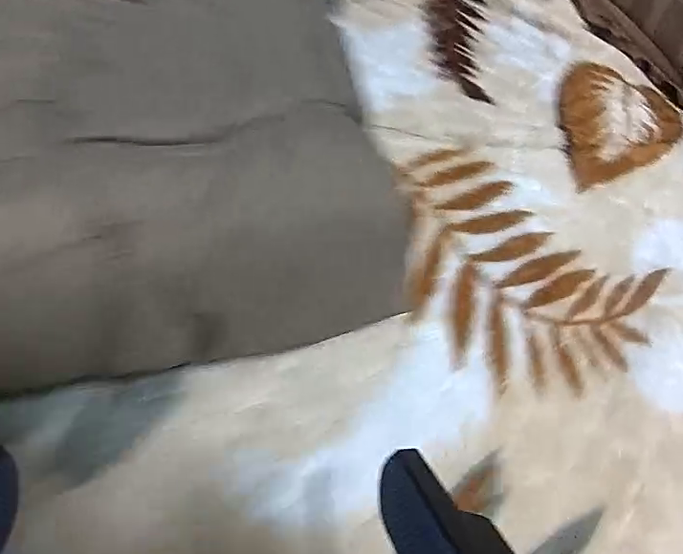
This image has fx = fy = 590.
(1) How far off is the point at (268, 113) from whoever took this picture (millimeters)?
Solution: 174 mm from the camera.
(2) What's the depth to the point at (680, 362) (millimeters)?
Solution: The camera is 255 mm from the point at (680, 362).
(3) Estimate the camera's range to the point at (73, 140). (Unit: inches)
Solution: Maybe 6.1 in.
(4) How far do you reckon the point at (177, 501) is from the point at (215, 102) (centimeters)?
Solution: That's roughly 13.1 cm.
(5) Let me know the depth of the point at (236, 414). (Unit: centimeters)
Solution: 20.6 cm.
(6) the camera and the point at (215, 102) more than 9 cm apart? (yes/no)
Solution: yes
